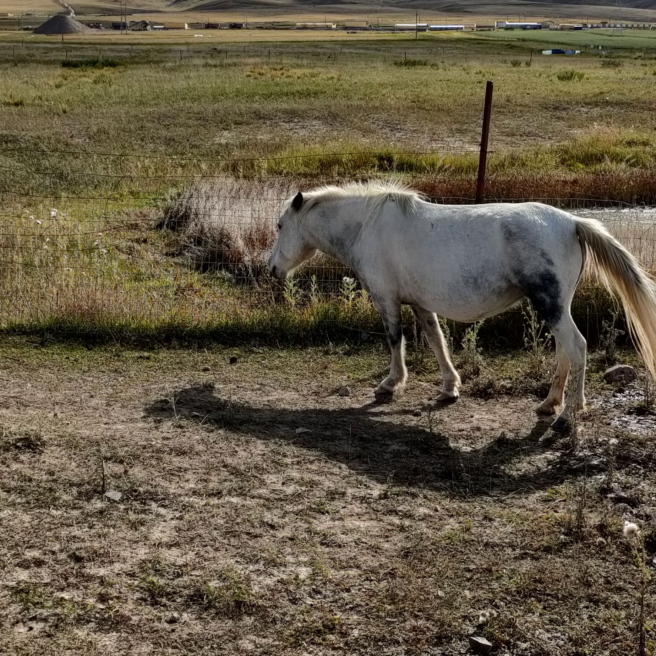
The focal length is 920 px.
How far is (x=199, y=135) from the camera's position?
26175mm

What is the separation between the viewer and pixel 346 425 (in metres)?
7.48

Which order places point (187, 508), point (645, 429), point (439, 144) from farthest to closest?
point (439, 144) → point (645, 429) → point (187, 508)

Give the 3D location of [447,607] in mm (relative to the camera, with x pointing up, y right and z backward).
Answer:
(-1455, 629, -4815)

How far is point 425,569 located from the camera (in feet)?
17.0

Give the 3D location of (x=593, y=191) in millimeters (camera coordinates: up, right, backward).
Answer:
(2447, 4748, -16032)

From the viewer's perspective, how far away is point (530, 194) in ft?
45.3

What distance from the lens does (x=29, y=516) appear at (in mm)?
5787

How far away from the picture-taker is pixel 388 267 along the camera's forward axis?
800 cm

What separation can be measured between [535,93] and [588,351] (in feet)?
104

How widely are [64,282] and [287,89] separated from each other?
28582mm

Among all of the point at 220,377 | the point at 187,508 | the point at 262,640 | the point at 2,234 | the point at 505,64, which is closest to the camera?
the point at 262,640

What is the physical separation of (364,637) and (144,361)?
16.9 ft

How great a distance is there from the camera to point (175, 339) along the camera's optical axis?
9771mm

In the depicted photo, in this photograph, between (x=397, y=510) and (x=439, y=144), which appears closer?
(x=397, y=510)

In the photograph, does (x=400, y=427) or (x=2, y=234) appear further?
(x=2, y=234)

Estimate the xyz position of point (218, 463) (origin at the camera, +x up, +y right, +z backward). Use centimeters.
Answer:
(-94, -76, -658)

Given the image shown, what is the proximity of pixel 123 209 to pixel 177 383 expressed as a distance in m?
8.50

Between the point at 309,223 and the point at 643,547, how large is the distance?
458 centimetres

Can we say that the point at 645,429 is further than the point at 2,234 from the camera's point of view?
No

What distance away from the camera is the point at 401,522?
5.78 m

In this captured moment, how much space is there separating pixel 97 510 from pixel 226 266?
7.28 m

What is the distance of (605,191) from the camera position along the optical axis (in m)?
16.3
